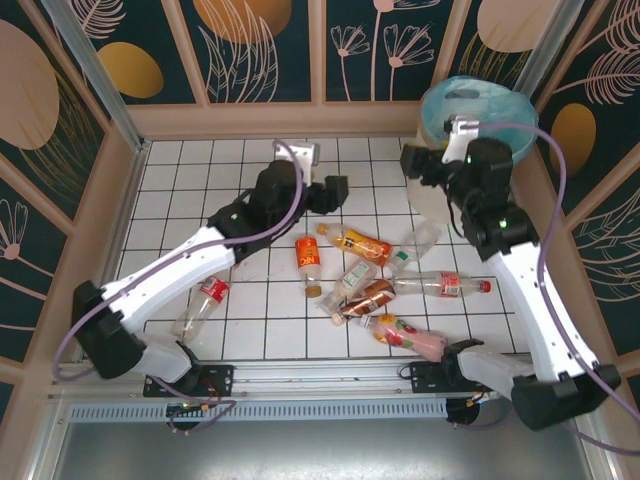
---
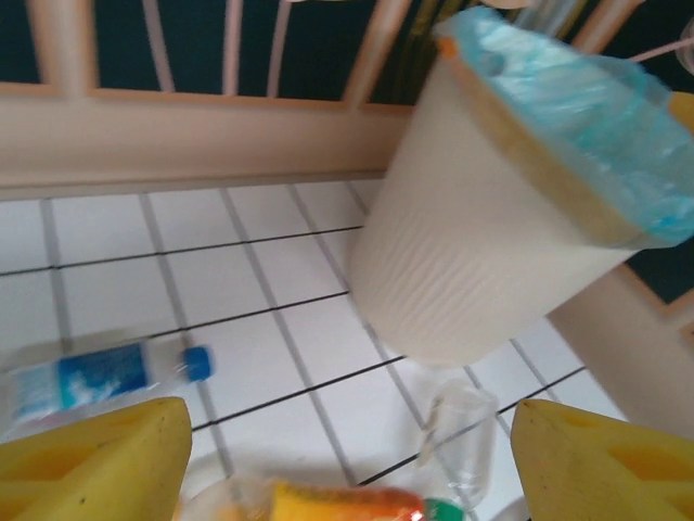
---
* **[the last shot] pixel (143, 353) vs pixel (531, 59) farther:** pixel (531, 59)
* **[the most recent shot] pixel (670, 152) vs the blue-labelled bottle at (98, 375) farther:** pixel (670, 152)
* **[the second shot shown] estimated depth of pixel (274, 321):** 472 mm
